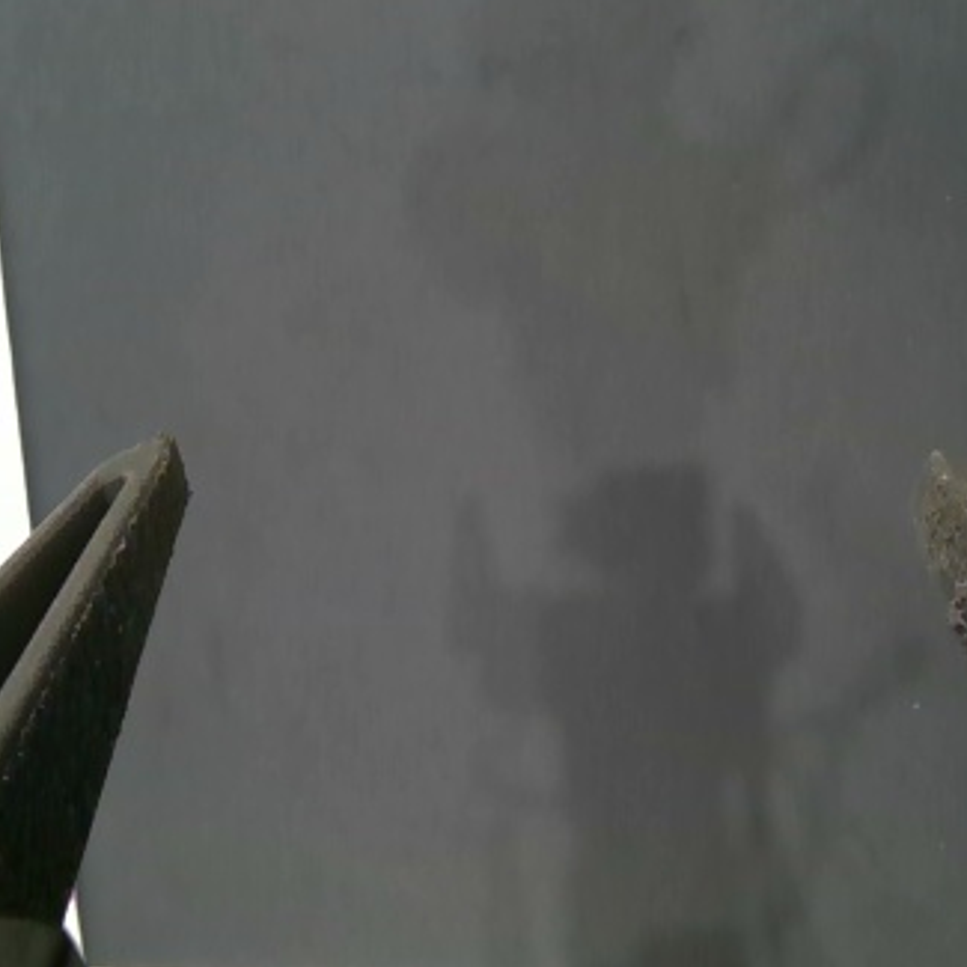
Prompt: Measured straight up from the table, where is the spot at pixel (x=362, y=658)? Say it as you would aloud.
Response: Zero centimetres.

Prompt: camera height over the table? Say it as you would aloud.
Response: Thirty-seven centimetres.

